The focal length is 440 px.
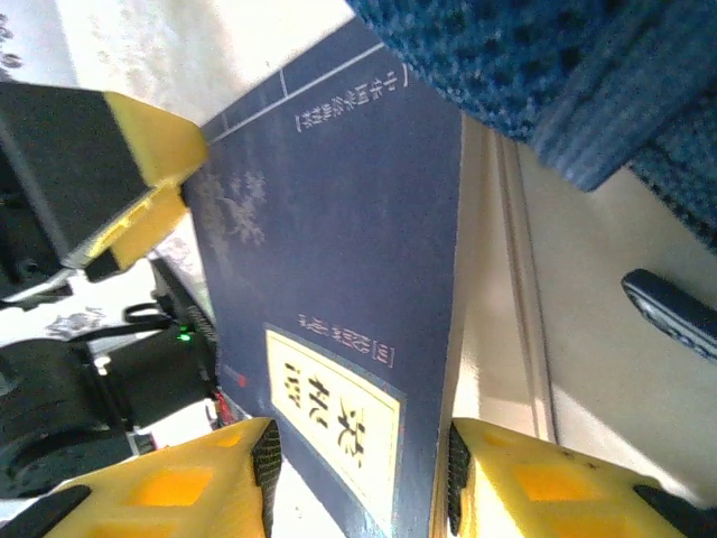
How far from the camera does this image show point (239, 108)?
15.8 cm

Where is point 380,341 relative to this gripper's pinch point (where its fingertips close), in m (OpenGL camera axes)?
(0.005, 0.018, -0.019)

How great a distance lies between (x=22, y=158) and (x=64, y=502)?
12.0cm

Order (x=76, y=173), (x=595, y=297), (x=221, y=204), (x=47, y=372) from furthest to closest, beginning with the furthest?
1. (x=47, y=372)
2. (x=221, y=204)
3. (x=76, y=173)
4. (x=595, y=297)

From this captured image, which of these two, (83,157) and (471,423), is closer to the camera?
(471,423)

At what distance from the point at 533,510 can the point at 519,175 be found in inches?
2.40

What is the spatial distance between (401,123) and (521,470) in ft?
0.225

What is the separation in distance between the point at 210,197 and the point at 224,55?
6.3 centimetres

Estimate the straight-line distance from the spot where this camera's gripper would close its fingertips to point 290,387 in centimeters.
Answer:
8.3

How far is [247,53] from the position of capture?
0.511 feet

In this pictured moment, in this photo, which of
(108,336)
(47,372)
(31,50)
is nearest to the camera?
(47,372)

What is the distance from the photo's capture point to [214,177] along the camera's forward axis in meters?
0.192

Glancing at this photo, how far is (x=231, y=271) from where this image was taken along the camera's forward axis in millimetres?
207

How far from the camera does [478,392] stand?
12.1cm

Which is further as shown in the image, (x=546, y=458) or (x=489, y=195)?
(x=489, y=195)

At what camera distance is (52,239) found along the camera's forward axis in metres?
0.144

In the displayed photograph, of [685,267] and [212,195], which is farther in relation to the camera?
[212,195]

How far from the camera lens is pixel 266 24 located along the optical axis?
14.1cm

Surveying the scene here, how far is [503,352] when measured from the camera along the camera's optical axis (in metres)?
0.109

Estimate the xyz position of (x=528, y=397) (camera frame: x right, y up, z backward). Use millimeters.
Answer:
(41, -30, -107)

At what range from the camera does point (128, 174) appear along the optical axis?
0.497 ft

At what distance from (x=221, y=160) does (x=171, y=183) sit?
0.025 meters

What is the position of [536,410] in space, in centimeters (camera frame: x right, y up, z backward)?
(4.3, -3.3, -10.7)

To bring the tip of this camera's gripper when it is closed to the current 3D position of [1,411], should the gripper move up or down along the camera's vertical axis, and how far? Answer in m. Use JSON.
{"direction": "down", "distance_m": 0.041}

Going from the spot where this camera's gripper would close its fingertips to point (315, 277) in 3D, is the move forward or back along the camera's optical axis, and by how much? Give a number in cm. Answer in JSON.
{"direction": "forward", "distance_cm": 4.4}

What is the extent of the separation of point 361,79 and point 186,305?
277 millimetres

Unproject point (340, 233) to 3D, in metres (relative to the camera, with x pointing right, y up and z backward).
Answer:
(-0.005, 0.011, -0.121)
